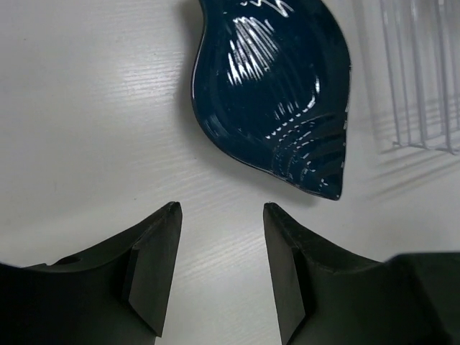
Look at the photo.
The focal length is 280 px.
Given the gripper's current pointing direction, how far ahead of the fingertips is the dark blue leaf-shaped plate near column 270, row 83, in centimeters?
About 13.1 cm.
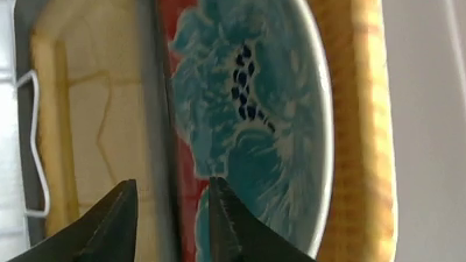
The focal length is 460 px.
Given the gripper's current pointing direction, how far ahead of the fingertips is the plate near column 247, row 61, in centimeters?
About 8.5 cm.
